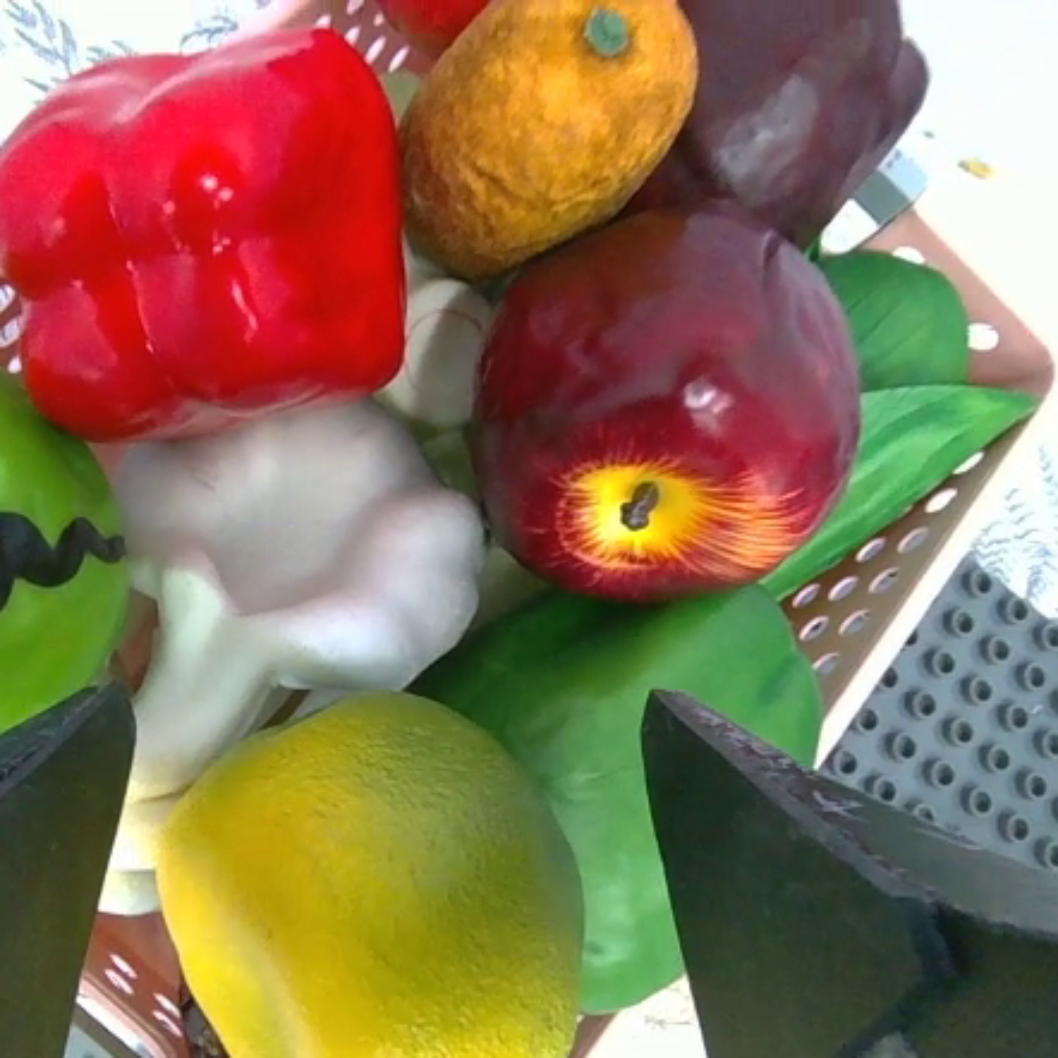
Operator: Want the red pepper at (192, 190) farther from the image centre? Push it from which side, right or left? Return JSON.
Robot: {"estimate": "right"}
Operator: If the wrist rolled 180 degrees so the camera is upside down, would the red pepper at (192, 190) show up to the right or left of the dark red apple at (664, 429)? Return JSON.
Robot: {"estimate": "right"}
